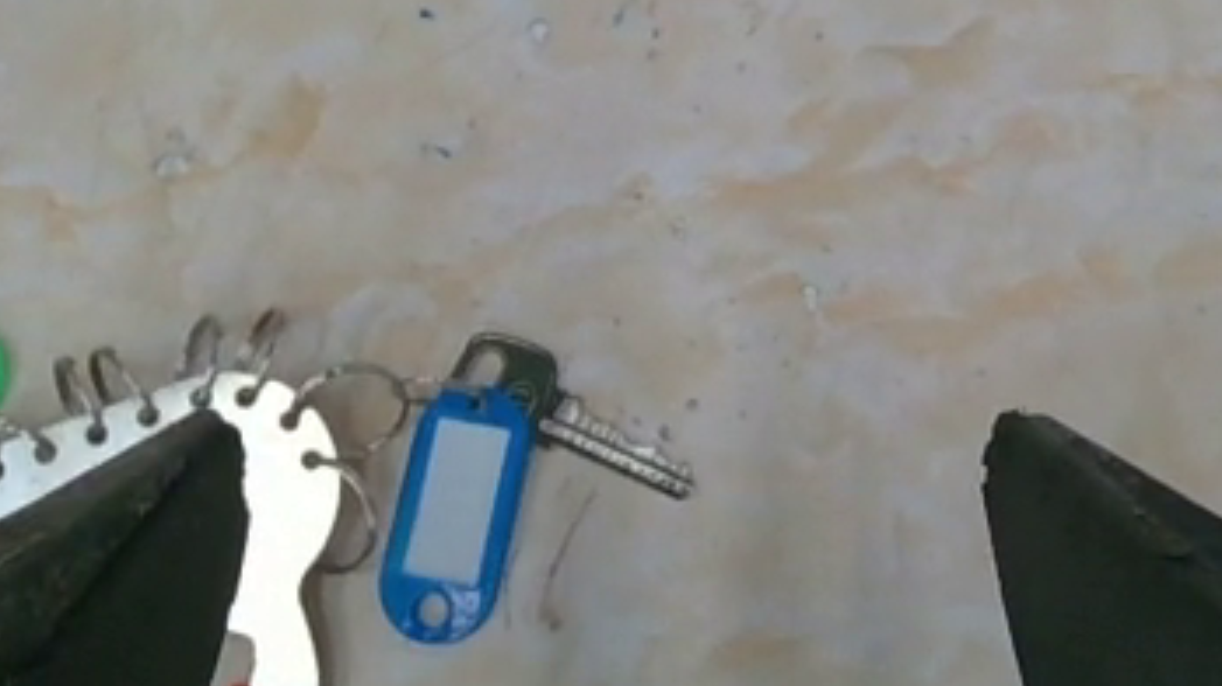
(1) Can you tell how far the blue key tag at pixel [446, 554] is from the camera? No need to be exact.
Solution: 0.26 metres.
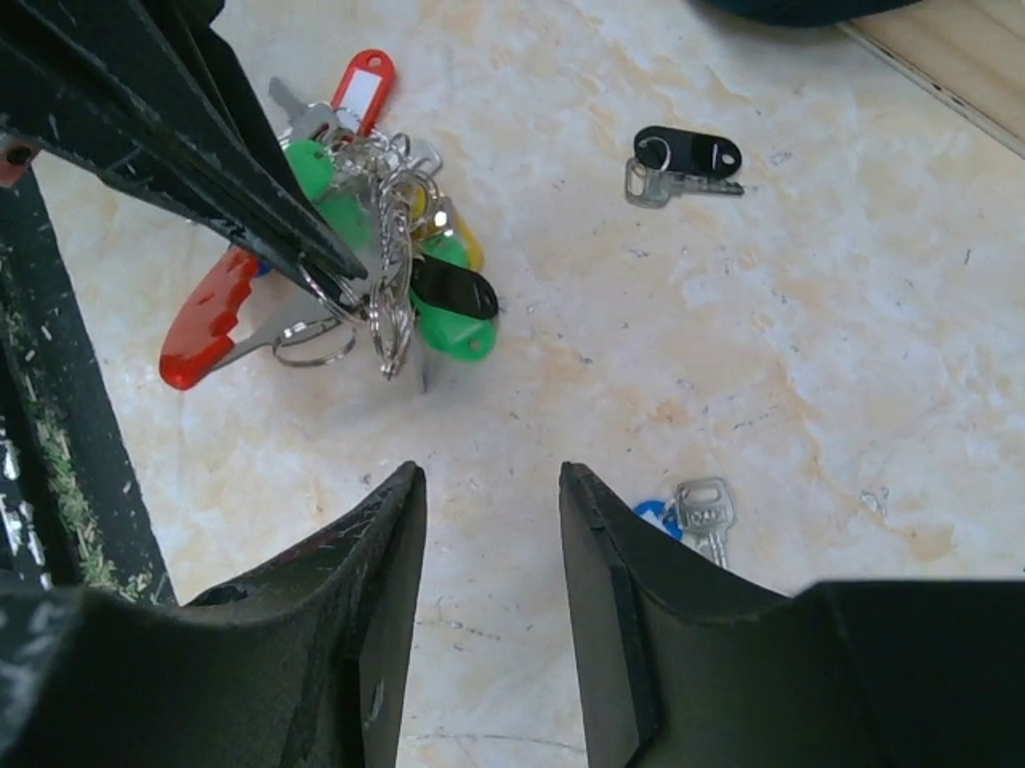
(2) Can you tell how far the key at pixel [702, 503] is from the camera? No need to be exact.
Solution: 0.25 metres.
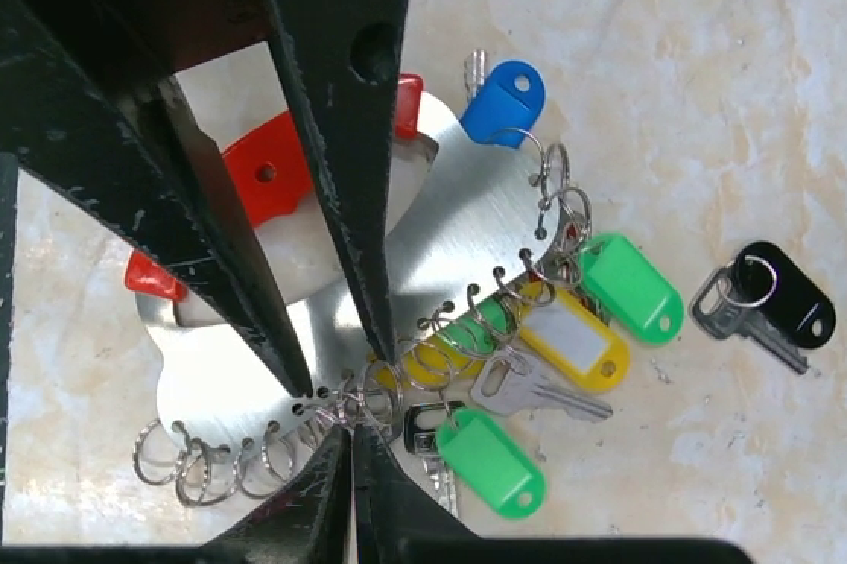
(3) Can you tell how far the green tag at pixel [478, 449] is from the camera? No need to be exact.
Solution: 0.21 metres.
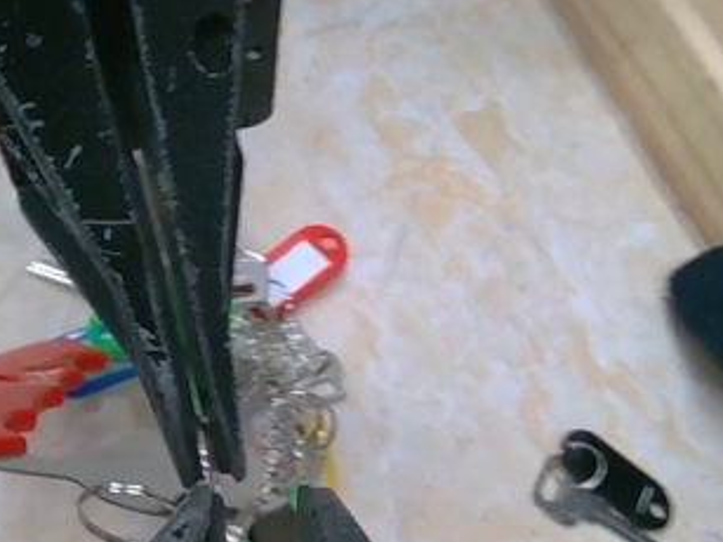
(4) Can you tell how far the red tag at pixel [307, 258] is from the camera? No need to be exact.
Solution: 0.34 metres.
